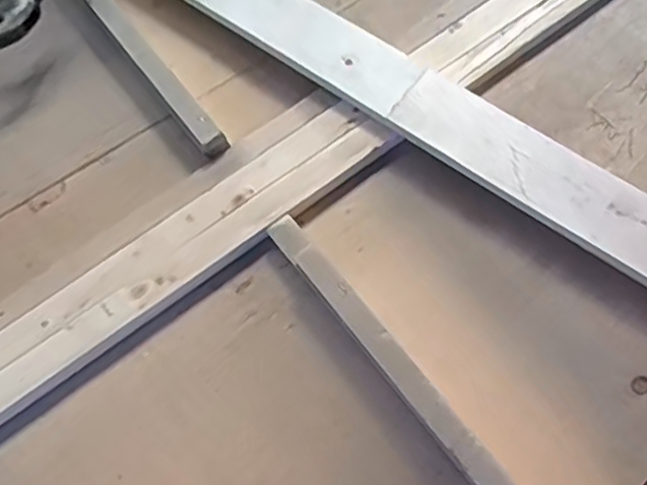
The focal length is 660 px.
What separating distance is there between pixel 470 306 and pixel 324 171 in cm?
19.2

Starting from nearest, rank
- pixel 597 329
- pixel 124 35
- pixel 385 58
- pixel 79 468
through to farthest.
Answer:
pixel 597 329, pixel 79 468, pixel 385 58, pixel 124 35

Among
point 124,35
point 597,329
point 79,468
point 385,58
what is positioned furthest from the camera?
point 124,35

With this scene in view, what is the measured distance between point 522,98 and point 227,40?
0.33 metres

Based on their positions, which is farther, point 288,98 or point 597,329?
point 288,98

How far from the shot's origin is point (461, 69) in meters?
0.67

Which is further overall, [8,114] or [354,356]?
[8,114]

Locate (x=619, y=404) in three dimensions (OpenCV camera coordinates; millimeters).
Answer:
(248, 136, 514)

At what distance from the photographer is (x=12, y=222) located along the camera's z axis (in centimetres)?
71.5

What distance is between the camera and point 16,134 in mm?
760

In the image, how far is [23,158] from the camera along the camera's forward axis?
747mm

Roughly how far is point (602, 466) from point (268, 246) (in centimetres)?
35.0

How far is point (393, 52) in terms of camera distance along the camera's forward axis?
66.1 centimetres

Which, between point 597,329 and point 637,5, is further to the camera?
point 637,5

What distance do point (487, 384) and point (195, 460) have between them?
0.831 ft

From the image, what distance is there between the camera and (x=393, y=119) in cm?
63.7

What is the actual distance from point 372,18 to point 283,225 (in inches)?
10.25

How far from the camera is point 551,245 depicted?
569 millimetres

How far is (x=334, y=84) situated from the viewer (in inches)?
25.96

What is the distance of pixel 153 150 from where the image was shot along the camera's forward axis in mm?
706

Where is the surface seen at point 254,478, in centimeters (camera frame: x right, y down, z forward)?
(-5.4, 19.5, 55.4)

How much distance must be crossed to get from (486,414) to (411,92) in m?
0.31

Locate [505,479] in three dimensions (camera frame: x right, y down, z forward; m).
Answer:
(0.137, 0.179, 0.475)
